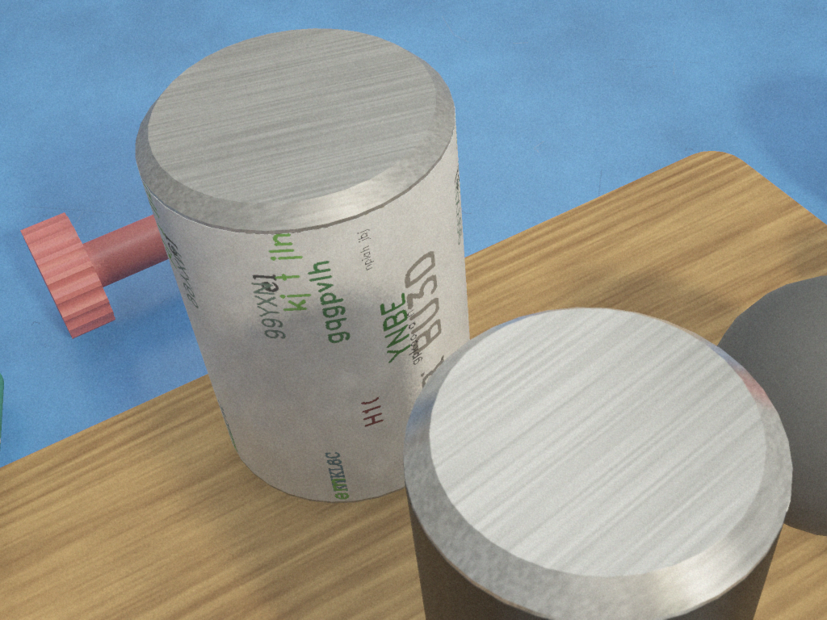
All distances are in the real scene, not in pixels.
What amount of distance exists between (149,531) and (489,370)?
176mm

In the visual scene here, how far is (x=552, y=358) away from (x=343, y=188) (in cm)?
8.2

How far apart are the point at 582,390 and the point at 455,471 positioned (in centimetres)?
2.2

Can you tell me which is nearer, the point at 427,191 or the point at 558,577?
the point at 558,577

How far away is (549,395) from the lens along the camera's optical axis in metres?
0.149

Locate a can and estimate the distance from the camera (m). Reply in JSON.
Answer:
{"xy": [313, 247], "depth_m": 0.224}

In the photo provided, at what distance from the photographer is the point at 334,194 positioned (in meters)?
0.221

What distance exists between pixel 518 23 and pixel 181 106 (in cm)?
24.8

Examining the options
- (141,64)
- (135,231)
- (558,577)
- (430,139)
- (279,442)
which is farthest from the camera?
(141,64)

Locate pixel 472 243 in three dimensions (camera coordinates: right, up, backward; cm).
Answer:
(2.0, 2.3, -36.8)

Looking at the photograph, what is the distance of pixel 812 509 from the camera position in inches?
9.81

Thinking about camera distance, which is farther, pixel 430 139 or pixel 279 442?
pixel 279 442

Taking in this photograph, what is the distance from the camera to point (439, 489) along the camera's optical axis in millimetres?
141

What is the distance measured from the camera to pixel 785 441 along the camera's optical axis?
0.145 m

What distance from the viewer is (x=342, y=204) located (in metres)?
0.221

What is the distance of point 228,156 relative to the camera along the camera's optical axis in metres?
0.232

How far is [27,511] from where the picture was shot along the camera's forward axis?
1.003ft

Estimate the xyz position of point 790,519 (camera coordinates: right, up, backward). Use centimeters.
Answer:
(9.1, -5.1, -25.8)
